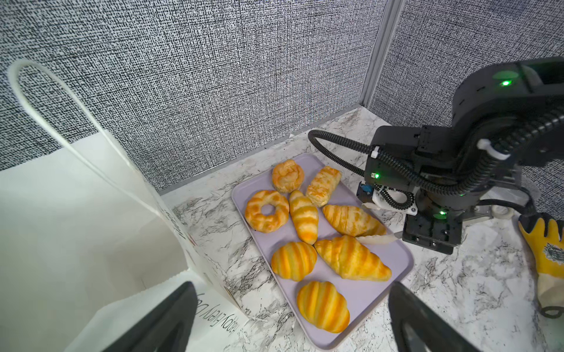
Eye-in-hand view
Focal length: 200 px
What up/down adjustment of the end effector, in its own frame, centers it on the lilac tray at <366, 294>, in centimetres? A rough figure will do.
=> Go 27 cm down.
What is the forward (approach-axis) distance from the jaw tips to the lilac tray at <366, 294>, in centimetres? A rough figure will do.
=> Around 18 cm to go.
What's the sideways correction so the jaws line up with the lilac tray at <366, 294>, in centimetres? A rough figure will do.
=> Estimate: 15 cm right.
